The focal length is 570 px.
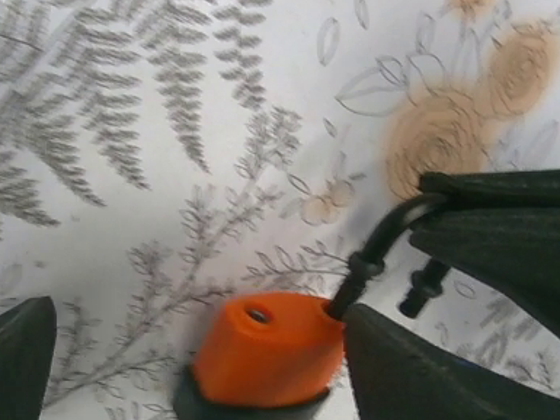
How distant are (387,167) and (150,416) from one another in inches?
4.25

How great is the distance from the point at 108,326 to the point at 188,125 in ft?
0.20

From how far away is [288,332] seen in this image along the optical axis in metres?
0.15

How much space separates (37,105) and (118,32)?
2.7 cm

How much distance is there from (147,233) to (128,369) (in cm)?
4.2

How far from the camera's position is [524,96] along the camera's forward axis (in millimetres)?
211

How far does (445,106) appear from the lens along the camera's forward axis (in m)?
0.20

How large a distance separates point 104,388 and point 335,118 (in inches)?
4.12

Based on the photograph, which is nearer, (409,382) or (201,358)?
(409,382)

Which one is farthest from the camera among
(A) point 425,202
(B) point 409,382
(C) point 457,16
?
(C) point 457,16

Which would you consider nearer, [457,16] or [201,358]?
[201,358]

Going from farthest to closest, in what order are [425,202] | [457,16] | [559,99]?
[559,99], [457,16], [425,202]

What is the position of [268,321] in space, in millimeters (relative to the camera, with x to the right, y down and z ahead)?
(-3, 30, 151)

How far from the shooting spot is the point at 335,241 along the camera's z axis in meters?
0.19

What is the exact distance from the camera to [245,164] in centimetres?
16.4

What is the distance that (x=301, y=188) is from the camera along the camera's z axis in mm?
175

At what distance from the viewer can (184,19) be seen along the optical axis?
5.71 inches

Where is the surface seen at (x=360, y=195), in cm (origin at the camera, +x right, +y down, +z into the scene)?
(2.5, -0.4, 18.7)

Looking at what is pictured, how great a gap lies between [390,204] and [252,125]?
58 millimetres

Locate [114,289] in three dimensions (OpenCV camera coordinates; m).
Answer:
(-0.046, 0.022, 0.153)

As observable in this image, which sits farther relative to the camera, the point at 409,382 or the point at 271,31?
the point at 271,31

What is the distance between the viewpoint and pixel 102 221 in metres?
0.15

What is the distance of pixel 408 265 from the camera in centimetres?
20.4
